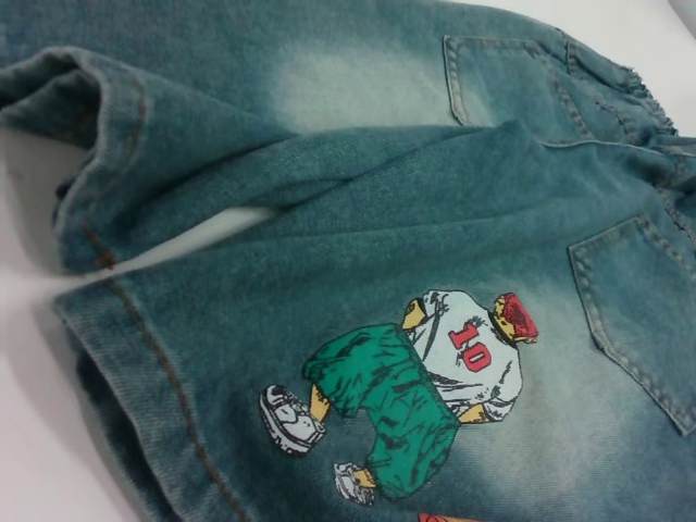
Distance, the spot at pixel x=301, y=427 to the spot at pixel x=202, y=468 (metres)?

0.038m.

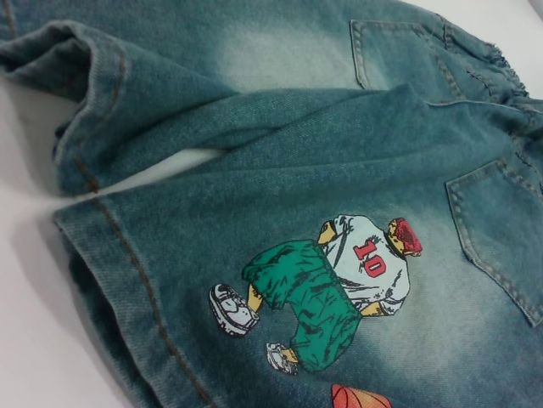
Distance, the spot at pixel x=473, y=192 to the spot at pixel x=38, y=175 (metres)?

0.316m.

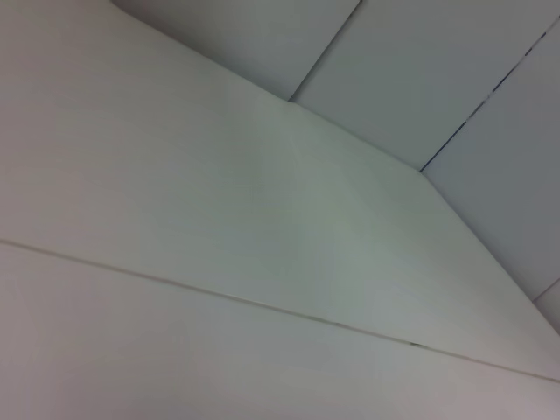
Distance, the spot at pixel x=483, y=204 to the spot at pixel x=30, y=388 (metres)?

1.027m.

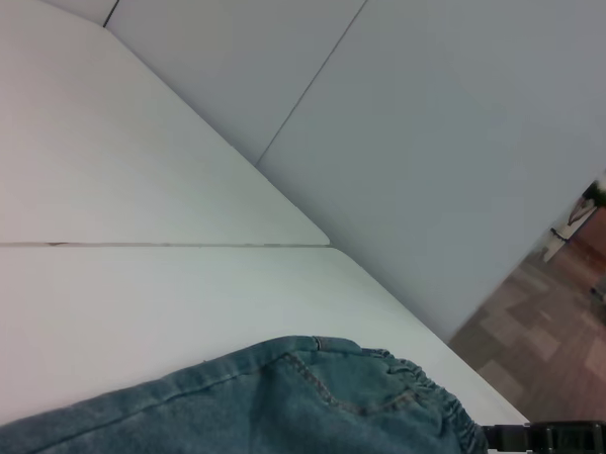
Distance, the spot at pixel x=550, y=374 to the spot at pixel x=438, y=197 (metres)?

3.314m.

